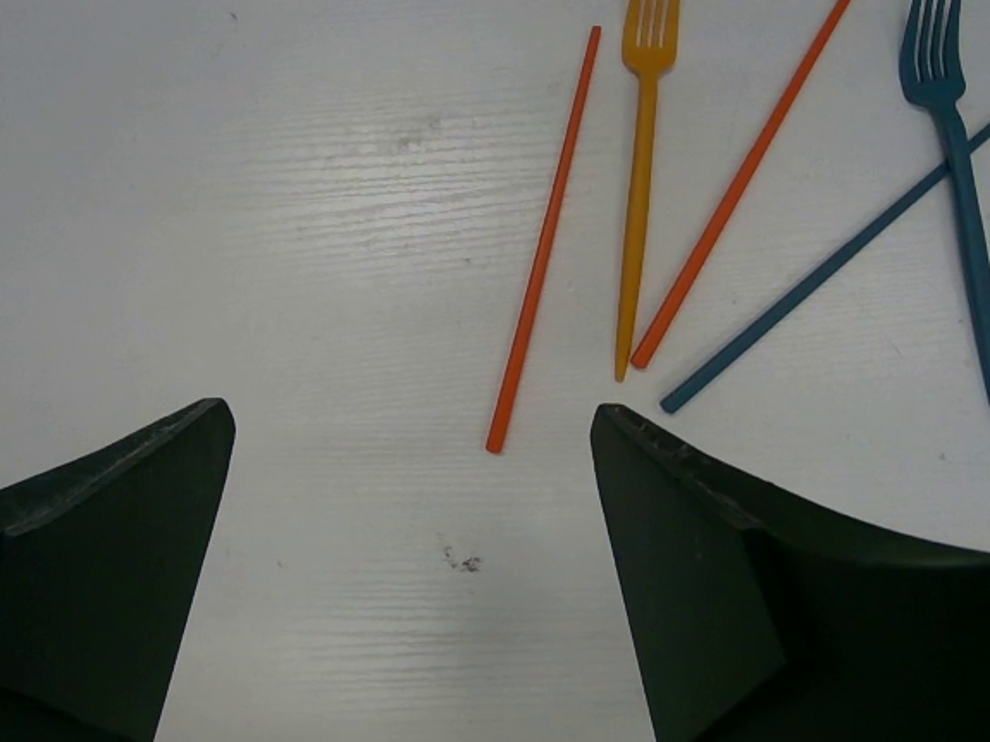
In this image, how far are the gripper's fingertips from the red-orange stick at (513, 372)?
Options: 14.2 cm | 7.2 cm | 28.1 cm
14.2 cm
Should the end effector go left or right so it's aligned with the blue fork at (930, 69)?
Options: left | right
right
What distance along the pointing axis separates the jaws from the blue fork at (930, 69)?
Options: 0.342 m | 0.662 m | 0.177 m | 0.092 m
0.177 m
